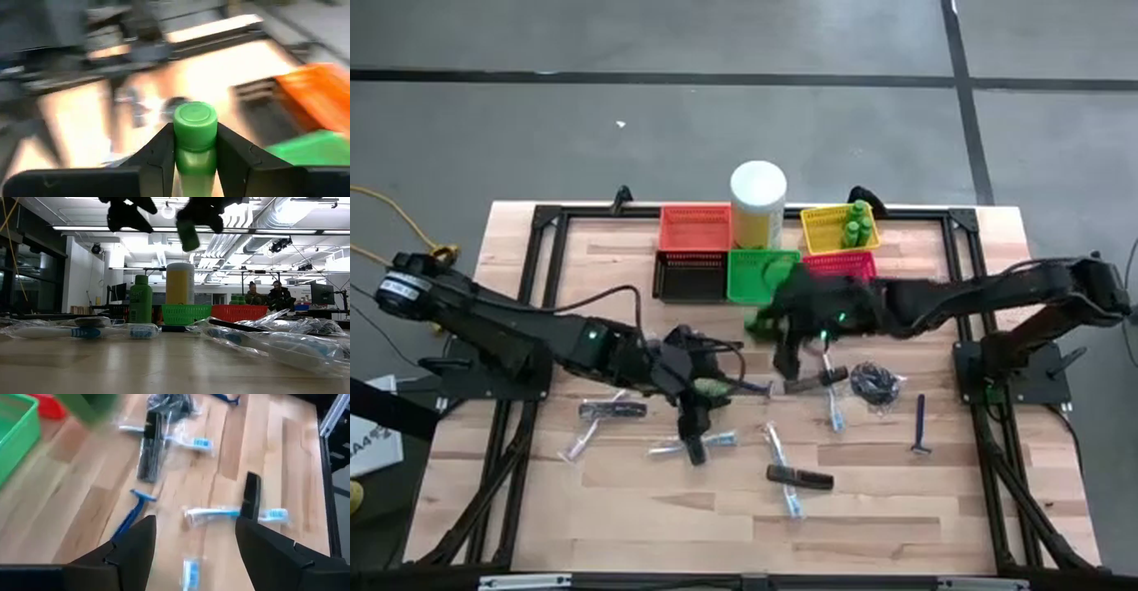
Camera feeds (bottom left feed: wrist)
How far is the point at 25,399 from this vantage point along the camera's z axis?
0.874 feet

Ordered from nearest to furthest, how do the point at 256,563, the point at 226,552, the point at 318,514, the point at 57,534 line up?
the point at 256,563
the point at 57,534
the point at 226,552
the point at 318,514

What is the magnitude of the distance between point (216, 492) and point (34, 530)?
26.6 centimetres

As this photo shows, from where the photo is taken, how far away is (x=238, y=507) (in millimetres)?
328

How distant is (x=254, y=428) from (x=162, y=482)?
0.798 ft

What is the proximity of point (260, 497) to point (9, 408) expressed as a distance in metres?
0.41

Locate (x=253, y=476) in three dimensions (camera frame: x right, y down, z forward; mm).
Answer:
(141, -29, 353)

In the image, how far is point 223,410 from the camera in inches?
16.55

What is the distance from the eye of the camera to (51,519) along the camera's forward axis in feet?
0.86

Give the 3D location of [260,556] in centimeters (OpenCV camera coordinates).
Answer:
(3.5, 2.6, 8.0)

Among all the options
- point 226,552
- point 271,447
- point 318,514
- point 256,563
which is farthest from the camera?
point 271,447

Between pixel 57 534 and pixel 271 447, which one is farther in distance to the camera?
pixel 271 447

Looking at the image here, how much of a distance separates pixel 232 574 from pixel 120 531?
170 mm

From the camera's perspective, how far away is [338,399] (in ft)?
1.45

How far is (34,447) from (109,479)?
0.398 ft

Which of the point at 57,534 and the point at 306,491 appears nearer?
the point at 57,534

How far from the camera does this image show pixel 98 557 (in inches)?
2.48

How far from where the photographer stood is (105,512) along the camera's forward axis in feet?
0.92

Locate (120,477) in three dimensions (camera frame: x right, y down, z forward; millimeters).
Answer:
(-84, -22, 308)

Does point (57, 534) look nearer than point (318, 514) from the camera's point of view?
Yes

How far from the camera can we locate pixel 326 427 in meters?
0.46

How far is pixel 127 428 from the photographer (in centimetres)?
34.3

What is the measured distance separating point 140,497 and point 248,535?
0.22 metres
